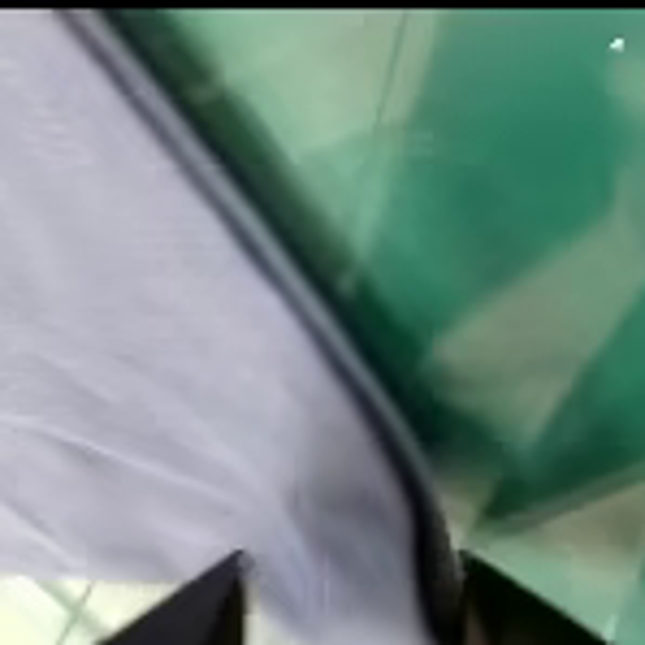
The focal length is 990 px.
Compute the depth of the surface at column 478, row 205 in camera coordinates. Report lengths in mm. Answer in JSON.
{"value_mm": 124}
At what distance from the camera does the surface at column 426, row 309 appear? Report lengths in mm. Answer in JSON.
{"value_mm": 137}
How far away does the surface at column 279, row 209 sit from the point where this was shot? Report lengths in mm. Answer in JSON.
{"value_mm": 135}
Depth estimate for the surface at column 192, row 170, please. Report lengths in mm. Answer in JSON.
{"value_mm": 135}
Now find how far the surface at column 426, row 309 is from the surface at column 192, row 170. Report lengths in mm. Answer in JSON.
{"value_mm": 37}
